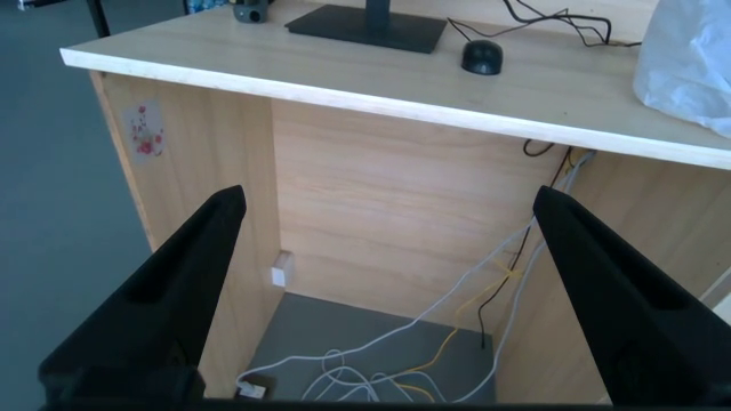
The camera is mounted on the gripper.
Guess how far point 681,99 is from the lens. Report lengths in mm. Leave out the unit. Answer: 389
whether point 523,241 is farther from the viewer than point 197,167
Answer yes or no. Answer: yes
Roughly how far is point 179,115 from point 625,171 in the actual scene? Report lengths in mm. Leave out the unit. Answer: 759
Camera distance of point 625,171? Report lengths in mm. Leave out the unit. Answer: 652
